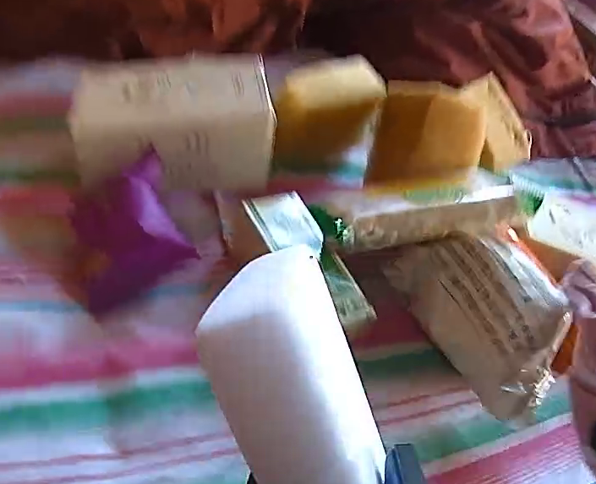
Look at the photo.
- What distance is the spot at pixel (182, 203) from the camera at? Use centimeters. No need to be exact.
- 27 centimeters
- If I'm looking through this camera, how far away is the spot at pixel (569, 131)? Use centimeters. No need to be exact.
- 43 centimeters
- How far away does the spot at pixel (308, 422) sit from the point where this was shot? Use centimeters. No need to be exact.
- 8 centimeters
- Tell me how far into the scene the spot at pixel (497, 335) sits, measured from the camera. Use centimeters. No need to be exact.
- 22 centimeters
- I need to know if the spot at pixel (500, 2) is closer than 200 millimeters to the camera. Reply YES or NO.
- NO
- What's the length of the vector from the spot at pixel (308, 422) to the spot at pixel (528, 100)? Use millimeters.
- 432 millimeters
